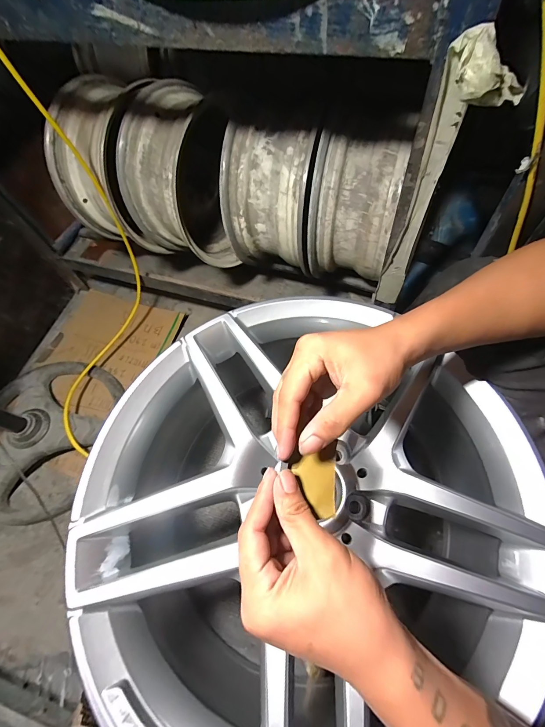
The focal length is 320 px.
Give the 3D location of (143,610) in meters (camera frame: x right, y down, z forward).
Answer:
(-0.131, 0.260, 0.361)

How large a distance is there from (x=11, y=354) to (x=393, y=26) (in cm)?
121.0

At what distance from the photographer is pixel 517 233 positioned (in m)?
0.452

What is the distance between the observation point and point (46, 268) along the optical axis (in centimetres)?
105.7

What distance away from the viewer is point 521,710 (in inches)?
10.16

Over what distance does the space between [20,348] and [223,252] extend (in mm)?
712

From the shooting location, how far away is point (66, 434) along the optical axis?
0.859m

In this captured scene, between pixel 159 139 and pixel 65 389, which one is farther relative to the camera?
pixel 65 389

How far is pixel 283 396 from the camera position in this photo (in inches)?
9.68

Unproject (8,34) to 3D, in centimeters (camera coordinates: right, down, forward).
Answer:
(-36.5, -46.4, 46.7)

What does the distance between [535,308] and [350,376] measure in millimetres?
178

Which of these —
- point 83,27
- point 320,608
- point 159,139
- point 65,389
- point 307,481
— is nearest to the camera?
point 320,608

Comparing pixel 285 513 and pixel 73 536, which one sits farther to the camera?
pixel 73 536

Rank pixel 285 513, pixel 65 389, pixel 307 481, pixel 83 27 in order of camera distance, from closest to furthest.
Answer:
1. pixel 285 513
2. pixel 307 481
3. pixel 83 27
4. pixel 65 389

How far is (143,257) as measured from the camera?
1.185 metres

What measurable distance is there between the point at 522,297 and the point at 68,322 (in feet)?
3.951

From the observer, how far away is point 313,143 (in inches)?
21.89

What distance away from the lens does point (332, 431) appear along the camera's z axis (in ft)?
0.759

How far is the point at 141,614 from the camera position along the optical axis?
0.354 meters

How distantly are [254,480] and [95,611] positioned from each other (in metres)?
0.186

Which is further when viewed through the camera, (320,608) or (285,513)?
(285,513)

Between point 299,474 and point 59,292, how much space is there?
116.5cm

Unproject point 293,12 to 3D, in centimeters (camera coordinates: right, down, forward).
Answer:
(2.6, -36.7, 32.0)
